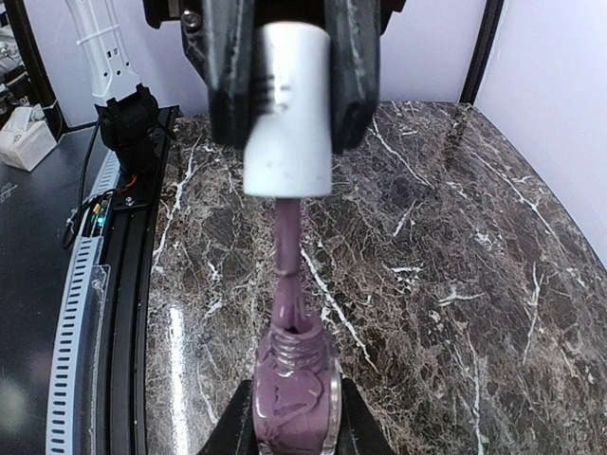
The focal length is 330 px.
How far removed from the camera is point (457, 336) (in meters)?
0.328

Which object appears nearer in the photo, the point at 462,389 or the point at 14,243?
the point at 462,389

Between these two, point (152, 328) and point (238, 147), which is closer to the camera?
point (238, 147)

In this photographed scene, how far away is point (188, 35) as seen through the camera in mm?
86

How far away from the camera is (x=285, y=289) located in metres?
0.067

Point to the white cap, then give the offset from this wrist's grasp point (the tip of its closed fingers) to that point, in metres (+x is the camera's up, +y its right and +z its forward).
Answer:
(287, 114), offset (0.070, -0.001, -0.043)

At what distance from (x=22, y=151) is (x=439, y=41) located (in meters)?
0.937

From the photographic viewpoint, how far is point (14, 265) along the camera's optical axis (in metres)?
0.368

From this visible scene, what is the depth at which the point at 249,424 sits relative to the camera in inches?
2.64

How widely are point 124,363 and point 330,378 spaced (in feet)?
1.044

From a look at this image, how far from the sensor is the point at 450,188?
48.9 centimetres

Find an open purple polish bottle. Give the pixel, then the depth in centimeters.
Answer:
(295,399), 6.8 centimeters

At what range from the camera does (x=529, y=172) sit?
0.533 metres

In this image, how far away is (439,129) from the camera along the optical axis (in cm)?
60.8

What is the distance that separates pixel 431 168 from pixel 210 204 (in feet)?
1.209

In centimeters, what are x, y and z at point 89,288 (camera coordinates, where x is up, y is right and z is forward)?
(-7.7, -26.2, 35.5)

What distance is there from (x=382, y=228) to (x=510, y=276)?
19.8 cm

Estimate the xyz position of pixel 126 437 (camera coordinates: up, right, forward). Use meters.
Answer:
(-0.209, -0.168, 0.249)

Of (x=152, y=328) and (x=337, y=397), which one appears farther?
(x=152, y=328)
